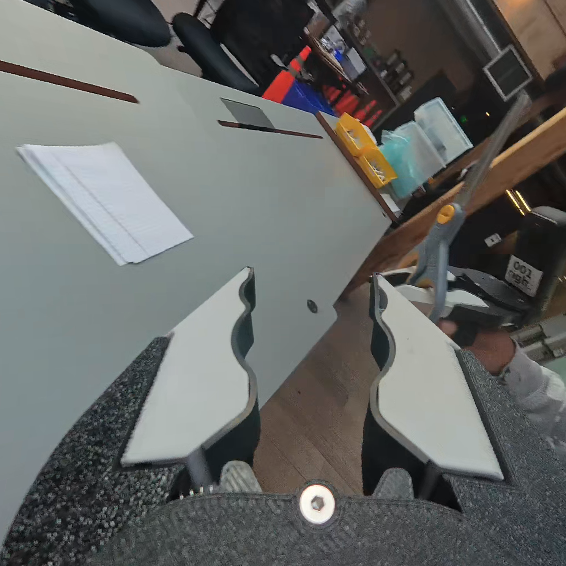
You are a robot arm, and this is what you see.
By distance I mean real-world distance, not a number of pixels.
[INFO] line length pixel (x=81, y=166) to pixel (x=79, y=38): 34 cm
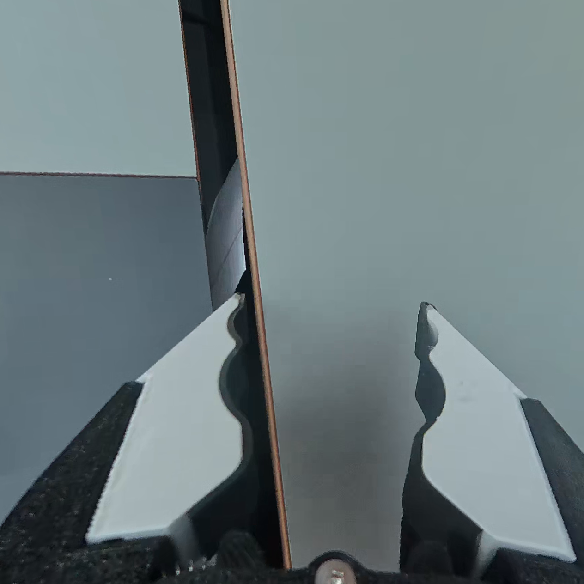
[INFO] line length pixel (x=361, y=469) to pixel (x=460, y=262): 11 cm
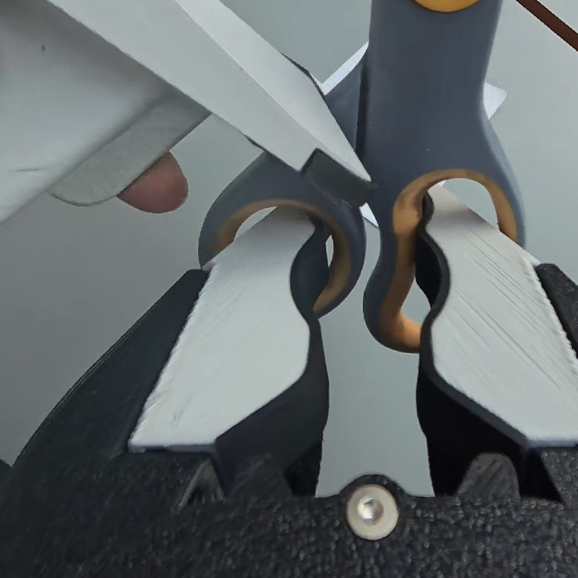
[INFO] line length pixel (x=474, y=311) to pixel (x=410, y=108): 4 cm
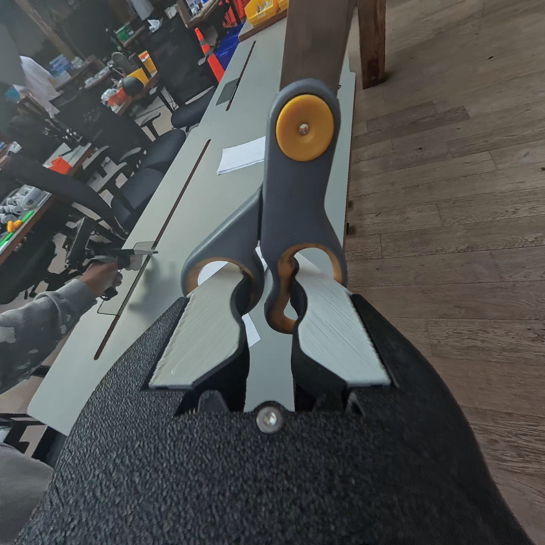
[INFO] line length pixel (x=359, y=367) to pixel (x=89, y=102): 267 cm
